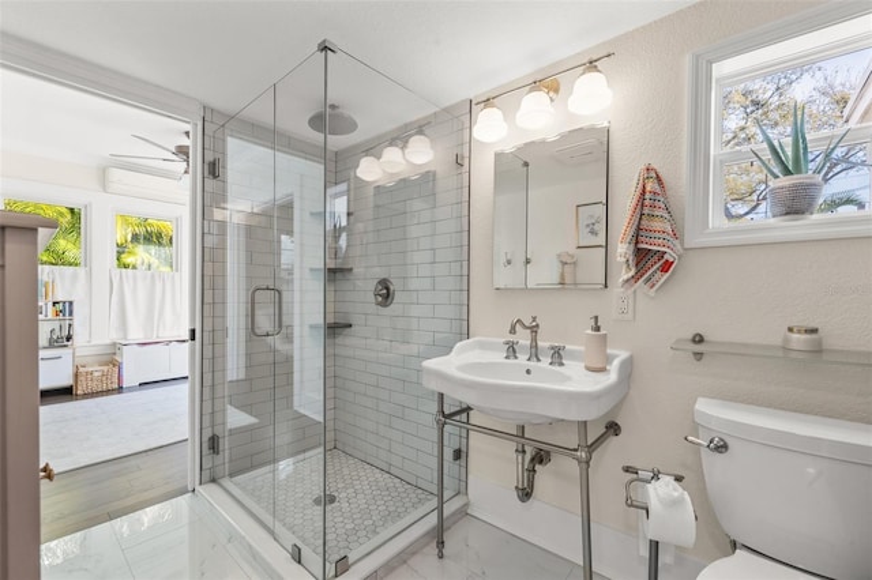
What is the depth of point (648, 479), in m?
1.25
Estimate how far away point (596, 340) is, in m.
1.58
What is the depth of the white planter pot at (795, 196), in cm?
128.3
